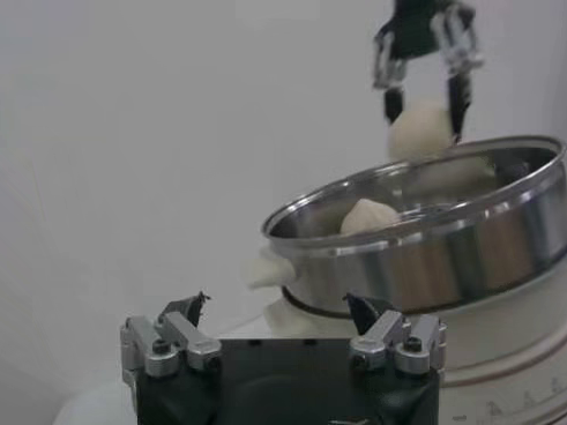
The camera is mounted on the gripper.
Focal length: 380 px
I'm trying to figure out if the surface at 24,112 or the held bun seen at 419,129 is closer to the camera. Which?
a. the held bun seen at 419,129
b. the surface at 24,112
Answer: a
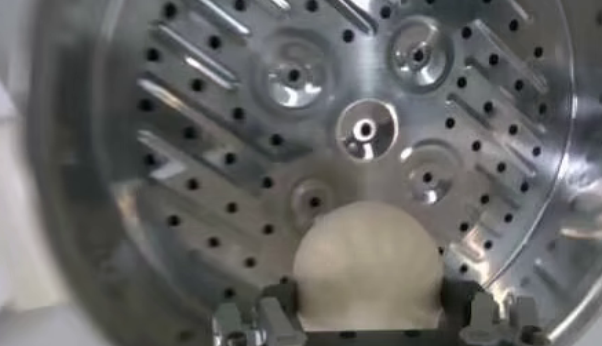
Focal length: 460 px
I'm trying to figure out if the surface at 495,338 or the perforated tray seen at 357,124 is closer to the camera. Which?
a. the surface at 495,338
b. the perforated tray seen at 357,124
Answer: a
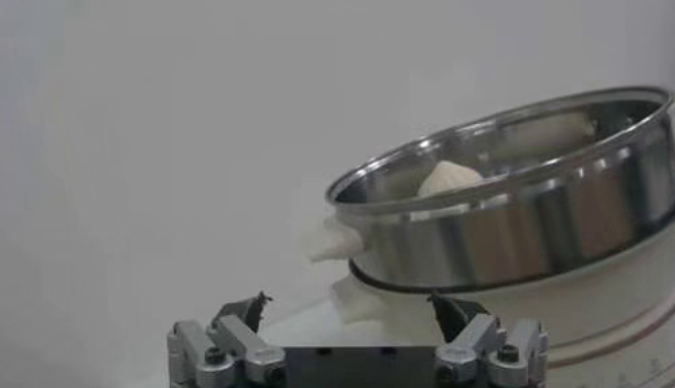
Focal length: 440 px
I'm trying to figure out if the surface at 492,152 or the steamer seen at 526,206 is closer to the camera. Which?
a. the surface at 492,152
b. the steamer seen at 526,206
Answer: b
